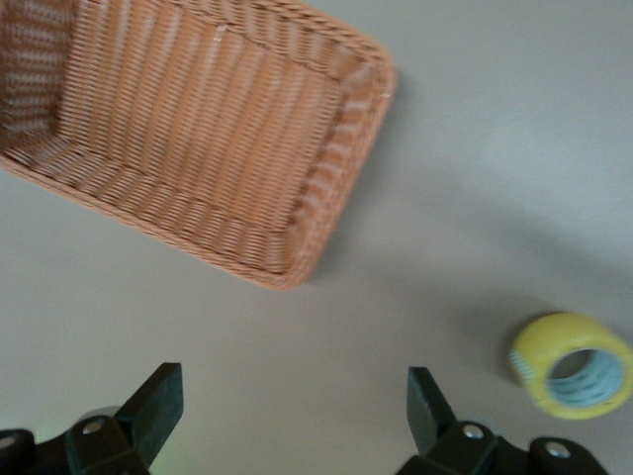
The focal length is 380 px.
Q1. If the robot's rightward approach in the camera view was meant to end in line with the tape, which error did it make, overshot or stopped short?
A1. Stopped short.

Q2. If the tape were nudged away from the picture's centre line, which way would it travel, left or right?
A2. Right.

